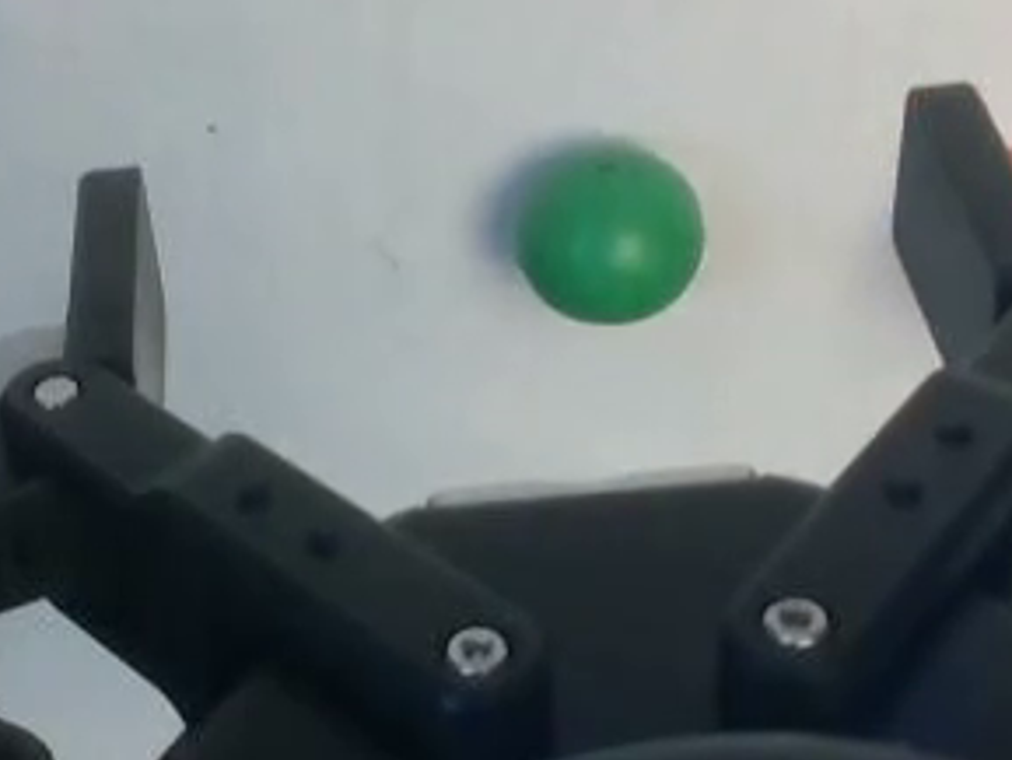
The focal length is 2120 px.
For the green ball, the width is 4.2 centimetres.
